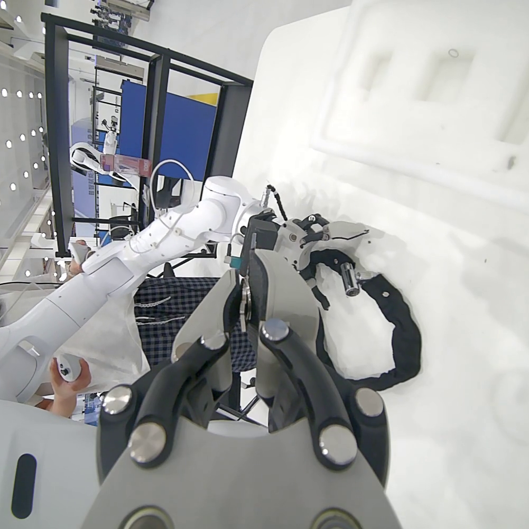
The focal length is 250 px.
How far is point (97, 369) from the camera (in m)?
0.688
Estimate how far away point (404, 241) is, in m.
0.314
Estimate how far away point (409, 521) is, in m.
0.293
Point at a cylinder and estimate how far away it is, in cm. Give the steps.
Pixel: (350, 279)
Endpoints: (345, 262), (354, 296)
Apparent size = √((354 − 345)² + (296 − 262)²) = 35 px
True size ≈ 5.1 cm
Distance from the camera = focal length × true size / apparent size = 250 × 5.1 / 35 = 36.4 cm
